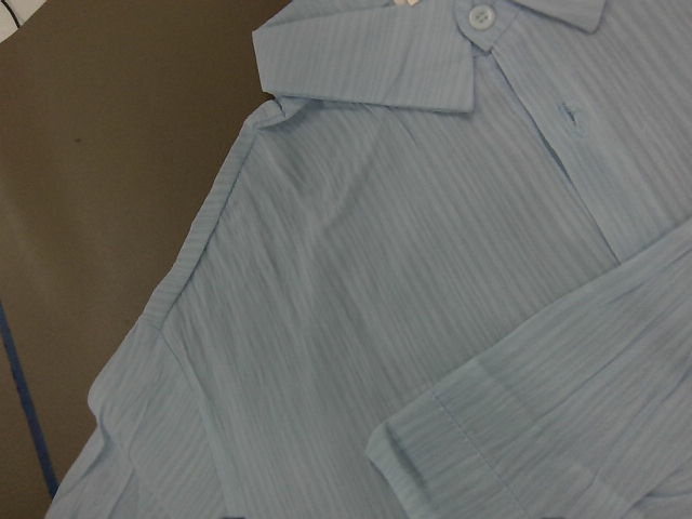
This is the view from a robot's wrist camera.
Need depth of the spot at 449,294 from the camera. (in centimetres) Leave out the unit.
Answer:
24.6
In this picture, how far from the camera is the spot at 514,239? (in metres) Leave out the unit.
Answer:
0.236
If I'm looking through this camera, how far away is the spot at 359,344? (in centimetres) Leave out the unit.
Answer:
26.1
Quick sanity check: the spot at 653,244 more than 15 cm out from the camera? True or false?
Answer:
True.
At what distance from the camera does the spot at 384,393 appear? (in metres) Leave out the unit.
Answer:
0.254
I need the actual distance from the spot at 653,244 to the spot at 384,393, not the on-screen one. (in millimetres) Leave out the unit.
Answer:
141
